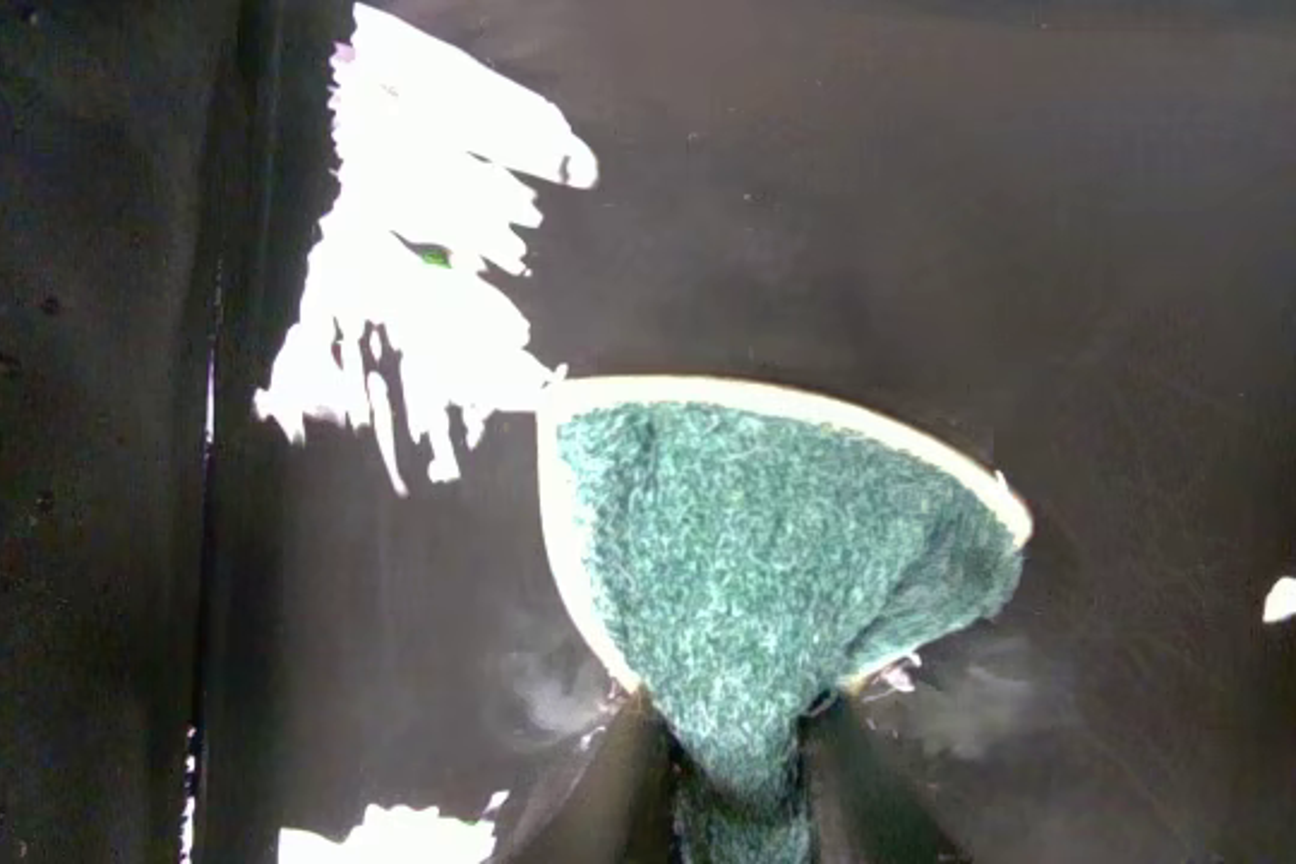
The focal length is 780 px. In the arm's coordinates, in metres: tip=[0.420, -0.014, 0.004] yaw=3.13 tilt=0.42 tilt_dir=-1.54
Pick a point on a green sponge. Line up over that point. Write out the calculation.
Green sponge: pixel (769, 541)
Going straight down, the gripper lands at: (737, 709)
Gap right in the image ≈ 0.004 m
Gap up in the image ≈ 0.022 m
Image right, in the arm's axes = (cos(yaw), sin(yaw)) = (cos(3.13), sin(3.13)) = (-1.000, 0.012)
Image up, in the arm's axes = (-sin(yaw), cos(yaw)) = (-0.012, -1.000)
Move = gap right * image right + gap up * image up = 0.004 * (-1.000, 0.012) + 0.022 * (-0.012, -1.000) = (-0.004, -0.022) m
Target = tip + move = (0.420, -0.014) + (-0.004, -0.022) = (0.416, -0.036) m
Length of the move = sqrt((-0.004)^2 + (-0.022)^2) = 0.022 m
Lined up before the move (within 0.02 m)? 0.022 >= 0.02, so no
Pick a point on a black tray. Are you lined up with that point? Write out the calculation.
Black tray: pixel (1081, 241)
Going straight down, the gripper lands at: (737, 709)
Gap right in the image ≈ 0.044 m
Gap up in the image ≈ 0.060 m
Image right, in the arm's axes = (cos(yaw), sin(yaw)) = (cos(3.13), sin(3.13)) = (-1.000, 0.012)
Image up, in the arm's axes = (-sin(yaw), cos(yaw)) = (-0.012, -1.000)
Move = gap right * image right + gap up * image up = 0.044 * (-1.000, 0.012) + 0.060 * (-0.012, -1.000) = (-0.045, -0.059) m
Target = tip + move = (0.420, -0.014) + (-0.045, -0.059) = (0.375, -0.073) m
Length of the move = sqrt((-0.045)^2 + (-0.059)^2) = 0.074 m
Lined up (within 0.02 m)? 0.074 >= 0.02, so no
